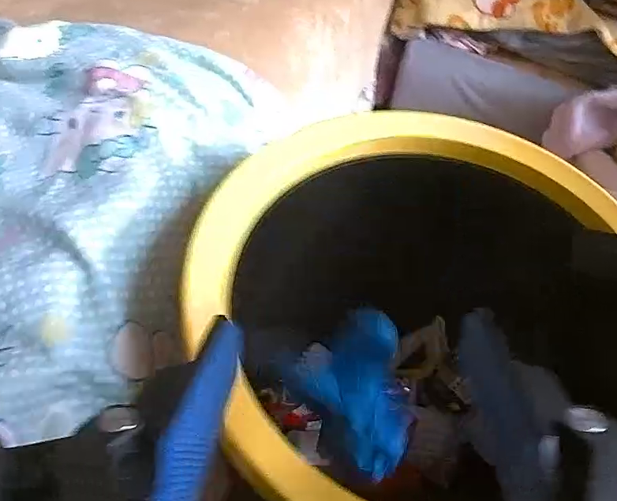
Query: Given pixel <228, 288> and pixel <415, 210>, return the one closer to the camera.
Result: The closer one is pixel <228, 288>.
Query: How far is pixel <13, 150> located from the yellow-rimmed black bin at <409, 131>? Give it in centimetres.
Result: 26.3cm or so.
